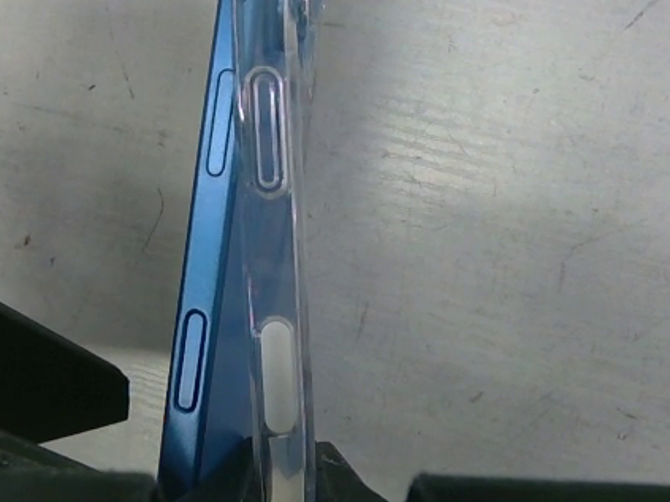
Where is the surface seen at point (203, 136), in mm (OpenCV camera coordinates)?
(-21, -18, 98)

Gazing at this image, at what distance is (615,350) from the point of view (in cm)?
16.0

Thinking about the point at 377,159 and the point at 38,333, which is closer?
the point at 38,333

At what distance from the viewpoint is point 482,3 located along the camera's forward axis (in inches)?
6.35

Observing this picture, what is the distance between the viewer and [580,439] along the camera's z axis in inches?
6.42

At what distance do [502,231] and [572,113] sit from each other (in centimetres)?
3.4

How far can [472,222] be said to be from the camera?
0.541ft

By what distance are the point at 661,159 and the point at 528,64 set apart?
0.129ft

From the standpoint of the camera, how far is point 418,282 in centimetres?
16.8

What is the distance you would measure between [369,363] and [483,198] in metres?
0.053

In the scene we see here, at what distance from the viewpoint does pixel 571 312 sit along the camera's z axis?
162mm

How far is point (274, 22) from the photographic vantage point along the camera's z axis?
97 mm

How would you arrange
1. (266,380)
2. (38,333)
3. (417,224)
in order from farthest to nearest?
1. (417,224)
2. (38,333)
3. (266,380)

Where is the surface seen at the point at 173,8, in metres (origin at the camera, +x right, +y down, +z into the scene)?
(-0.047, -0.071, 0.176)

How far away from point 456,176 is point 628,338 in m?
0.058

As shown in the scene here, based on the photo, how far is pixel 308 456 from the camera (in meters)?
0.104

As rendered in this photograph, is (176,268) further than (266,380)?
Yes

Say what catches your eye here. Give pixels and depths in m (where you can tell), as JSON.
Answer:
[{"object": "clear phone case", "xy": [271, 249]}, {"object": "desk", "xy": [540, 170], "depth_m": 0.161}]
